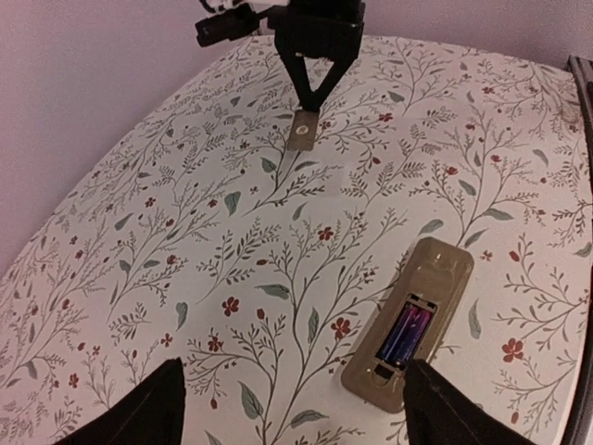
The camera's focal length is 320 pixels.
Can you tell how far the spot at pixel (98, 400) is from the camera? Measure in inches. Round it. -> About 9 in
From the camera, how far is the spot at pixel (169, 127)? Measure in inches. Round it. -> About 19 in
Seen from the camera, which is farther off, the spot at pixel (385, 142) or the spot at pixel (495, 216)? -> The spot at pixel (385, 142)
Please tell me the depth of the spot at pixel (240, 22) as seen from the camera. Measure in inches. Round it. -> About 9 in
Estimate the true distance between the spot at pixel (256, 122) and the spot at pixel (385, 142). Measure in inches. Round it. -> About 7 in
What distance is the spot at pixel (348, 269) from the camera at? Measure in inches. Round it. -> About 10 in
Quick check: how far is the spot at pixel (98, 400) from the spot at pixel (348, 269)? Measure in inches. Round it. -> About 10 in
